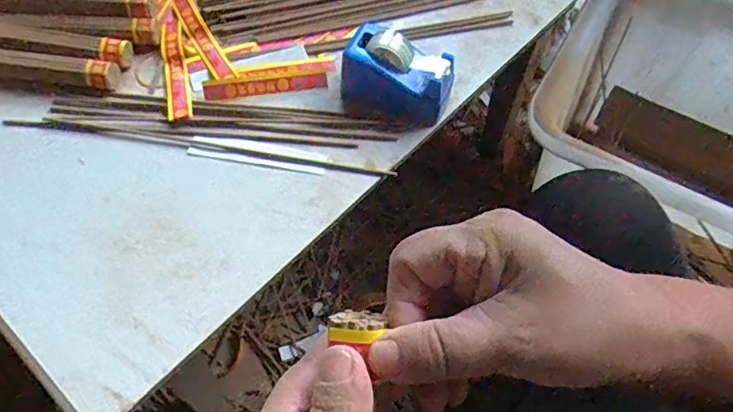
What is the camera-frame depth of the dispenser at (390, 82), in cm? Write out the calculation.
Edge pixels: (341, 57), (454, 82)
True span parallel to the image plane ≈ 10.6 cm
Apparent span = sqrt((454 - 341)^2 + (82 - 57)^2) = 116 px
Focal length ≈ 510 px
Distance = focal length * true span / apparent span = 510 * 10.6 / 116 = 46.6 cm
